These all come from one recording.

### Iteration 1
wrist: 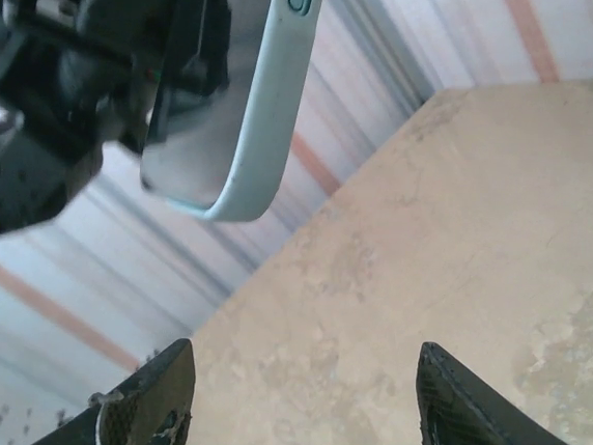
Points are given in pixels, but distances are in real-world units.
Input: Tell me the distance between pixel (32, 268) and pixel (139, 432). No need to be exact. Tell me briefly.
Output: The distance is about 754 mm.

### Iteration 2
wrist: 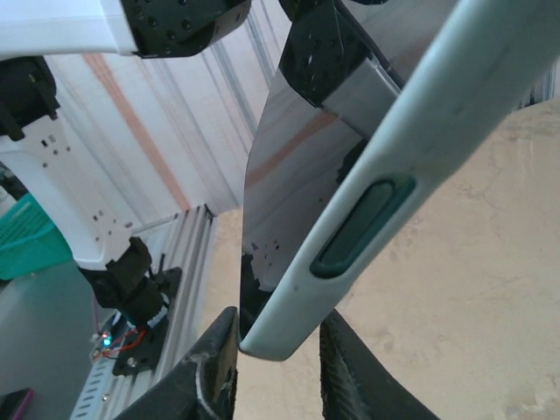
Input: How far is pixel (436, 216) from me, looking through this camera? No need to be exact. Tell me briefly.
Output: The camera is 511 mm from pixel (436, 216).
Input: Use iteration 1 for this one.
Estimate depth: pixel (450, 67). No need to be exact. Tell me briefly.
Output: 713 mm or so.
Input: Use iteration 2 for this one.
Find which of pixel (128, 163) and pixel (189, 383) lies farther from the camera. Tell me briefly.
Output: That would be pixel (128, 163).
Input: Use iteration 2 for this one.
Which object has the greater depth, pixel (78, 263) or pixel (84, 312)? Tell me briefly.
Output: It's pixel (84, 312).
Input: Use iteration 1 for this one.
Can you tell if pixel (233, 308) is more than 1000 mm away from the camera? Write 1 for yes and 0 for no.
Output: 0
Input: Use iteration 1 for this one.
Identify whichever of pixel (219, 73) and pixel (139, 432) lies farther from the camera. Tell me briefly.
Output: That's pixel (219, 73).
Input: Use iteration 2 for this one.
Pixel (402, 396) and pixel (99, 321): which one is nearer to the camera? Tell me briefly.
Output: Pixel (402, 396) is closer.
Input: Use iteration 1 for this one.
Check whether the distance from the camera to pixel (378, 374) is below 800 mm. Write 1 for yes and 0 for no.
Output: 1
